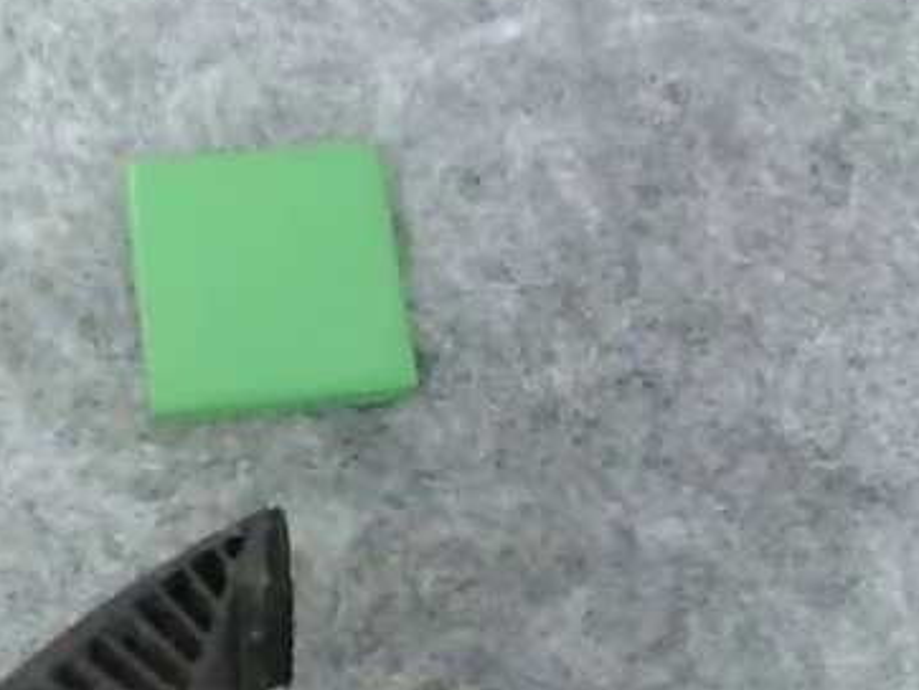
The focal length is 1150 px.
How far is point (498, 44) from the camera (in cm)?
18.1
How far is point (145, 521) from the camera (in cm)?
15.3
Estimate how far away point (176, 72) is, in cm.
17.1
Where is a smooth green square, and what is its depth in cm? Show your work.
Location: (270, 280)
Endpoints: (136, 290), (402, 267)
Apparent size = sqrt((402 - 136)**2 + (290 - 267)**2) = 267 px
True size ~ 3.6 cm
Distance = focal length * true size / apparent size = 1150 * 3.6 / 267 = 15.5 cm
